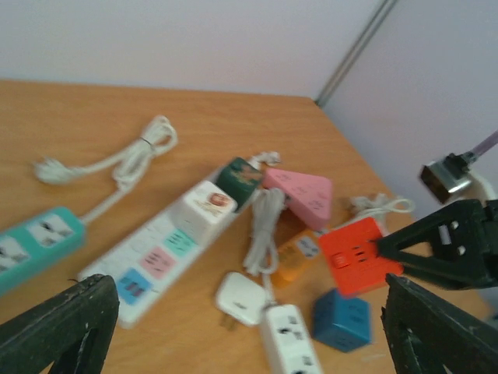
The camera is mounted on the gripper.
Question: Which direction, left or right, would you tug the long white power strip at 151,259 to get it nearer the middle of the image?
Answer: right

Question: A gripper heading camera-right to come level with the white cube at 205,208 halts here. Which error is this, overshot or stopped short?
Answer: overshot

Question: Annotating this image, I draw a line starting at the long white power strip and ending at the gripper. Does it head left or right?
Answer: right

